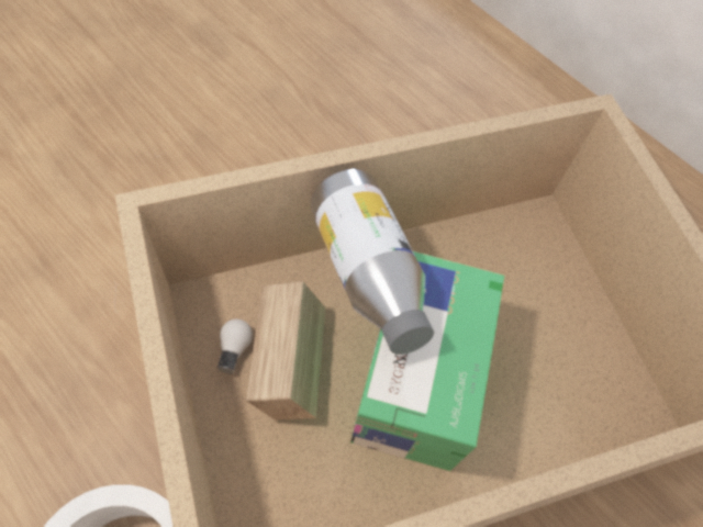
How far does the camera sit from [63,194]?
0.564 m

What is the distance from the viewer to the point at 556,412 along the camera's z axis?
499mm

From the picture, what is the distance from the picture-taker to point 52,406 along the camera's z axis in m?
0.476

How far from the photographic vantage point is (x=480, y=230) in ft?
1.884

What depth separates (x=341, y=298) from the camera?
1.746ft

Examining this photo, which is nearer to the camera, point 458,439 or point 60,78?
point 458,439

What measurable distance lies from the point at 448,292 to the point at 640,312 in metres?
0.175

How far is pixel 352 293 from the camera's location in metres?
0.409

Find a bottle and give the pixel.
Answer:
(372, 258)

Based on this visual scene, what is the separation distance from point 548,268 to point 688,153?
27.8cm

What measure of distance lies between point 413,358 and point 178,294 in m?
0.210

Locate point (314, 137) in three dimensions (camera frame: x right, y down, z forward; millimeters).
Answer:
(-35, -121, 615)

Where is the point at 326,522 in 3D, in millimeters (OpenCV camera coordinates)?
(-17, 181, 449)

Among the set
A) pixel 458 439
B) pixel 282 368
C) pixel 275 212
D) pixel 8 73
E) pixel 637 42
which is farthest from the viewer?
pixel 637 42

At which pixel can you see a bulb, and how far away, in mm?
(233, 344), 484 mm

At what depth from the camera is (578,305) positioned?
0.545 metres

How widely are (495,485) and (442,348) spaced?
4.77 inches

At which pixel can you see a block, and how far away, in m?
[287,352], 0.441 m

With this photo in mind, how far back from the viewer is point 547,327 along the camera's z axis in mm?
533

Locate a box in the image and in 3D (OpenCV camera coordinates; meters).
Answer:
(436, 377), at (0.056, 0.074, 0.420)

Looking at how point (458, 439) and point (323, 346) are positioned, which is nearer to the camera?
point (458, 439)
